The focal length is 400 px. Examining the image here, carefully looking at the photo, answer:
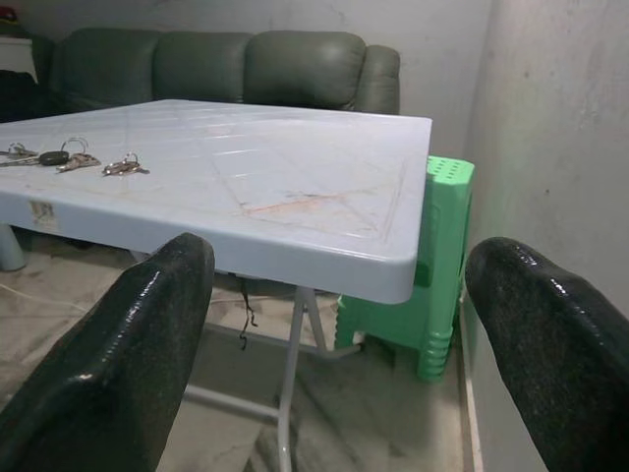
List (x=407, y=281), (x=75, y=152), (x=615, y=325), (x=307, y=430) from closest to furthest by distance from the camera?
(x=615, y=325) → (x=407, y=281) → (x=75, y=152) → (x=307, y=430)

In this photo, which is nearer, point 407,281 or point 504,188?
point 407,281

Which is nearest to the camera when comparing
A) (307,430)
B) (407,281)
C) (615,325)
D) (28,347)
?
(615,325)

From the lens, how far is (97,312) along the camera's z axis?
6.5cm

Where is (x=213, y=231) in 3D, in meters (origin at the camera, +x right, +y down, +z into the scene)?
(-0.087, 0.001, 0.352)

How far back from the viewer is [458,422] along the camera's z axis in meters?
1.01

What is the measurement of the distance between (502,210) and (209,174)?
2.572 ft

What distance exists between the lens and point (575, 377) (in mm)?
65

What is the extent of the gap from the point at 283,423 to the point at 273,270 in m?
0.63

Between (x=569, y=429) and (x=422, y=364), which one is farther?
(x=422, y=364)

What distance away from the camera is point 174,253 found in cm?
8.4

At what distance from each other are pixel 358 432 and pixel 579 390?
1.03m

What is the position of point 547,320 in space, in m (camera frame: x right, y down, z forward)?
(0.042, 0.016, 0.071)

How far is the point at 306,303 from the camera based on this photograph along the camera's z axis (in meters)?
0.83

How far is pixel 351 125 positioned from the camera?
876 millimetres

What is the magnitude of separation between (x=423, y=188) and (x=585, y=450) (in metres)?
0.43

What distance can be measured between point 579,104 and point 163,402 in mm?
748

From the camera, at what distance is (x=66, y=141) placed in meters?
0.62

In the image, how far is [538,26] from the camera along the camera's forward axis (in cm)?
93.7

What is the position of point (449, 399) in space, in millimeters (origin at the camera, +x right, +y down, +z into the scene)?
(373, 461, 1080)

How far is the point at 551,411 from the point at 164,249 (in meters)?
0.08

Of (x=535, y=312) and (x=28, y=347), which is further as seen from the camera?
(x=28, y=347)

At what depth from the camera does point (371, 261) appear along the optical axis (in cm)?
32.1
